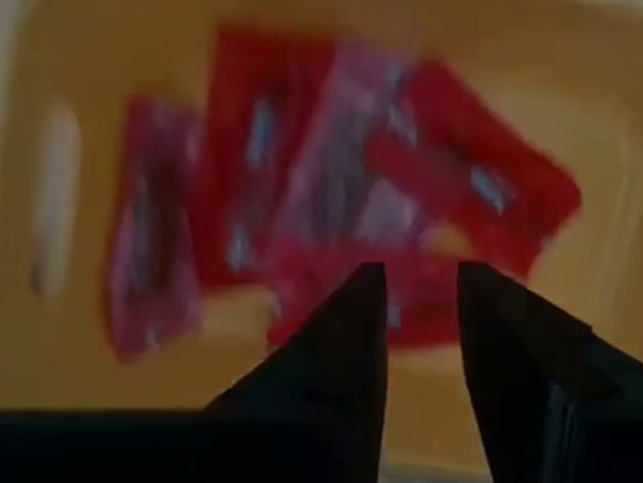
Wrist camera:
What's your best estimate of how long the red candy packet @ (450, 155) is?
99 mm
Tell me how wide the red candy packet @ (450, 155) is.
55 mm
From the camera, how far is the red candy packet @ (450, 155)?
267 mm
